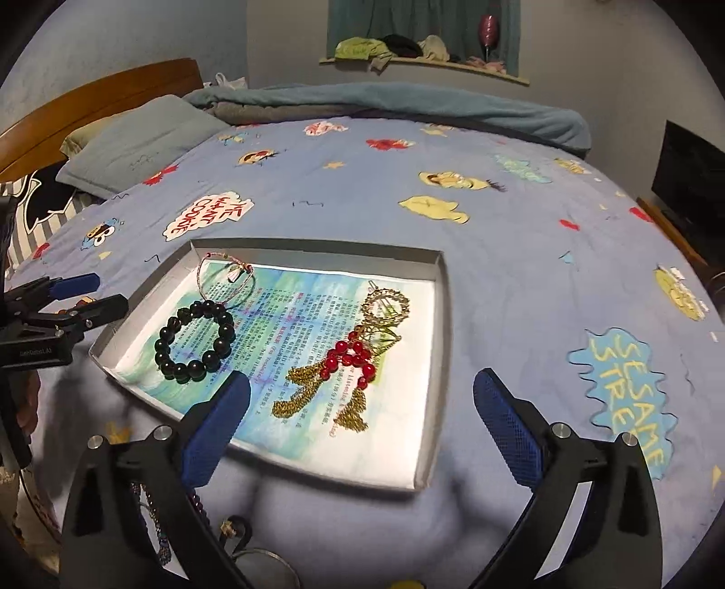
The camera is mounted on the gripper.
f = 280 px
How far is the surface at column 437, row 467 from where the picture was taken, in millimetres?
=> Approx. 138 mm.
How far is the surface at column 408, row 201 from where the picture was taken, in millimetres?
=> Approx. 381 mm.
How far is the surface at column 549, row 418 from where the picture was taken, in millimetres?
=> Approx. 150 mm.
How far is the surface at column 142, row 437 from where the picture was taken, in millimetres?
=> Approx. 149 mm.
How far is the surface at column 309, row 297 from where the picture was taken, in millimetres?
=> Approx. 250 mm.
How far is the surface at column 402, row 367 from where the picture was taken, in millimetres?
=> Approx. 191 mm.
